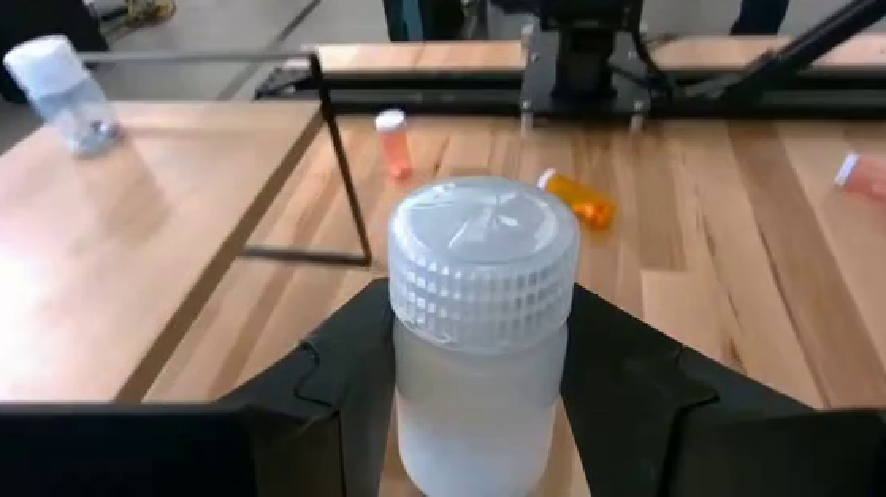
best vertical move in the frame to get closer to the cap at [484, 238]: up
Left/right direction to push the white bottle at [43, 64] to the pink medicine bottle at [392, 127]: right.
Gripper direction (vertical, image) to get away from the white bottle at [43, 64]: down.
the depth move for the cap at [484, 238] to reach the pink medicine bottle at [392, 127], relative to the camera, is farther
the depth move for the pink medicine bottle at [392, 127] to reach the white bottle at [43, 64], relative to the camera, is closer
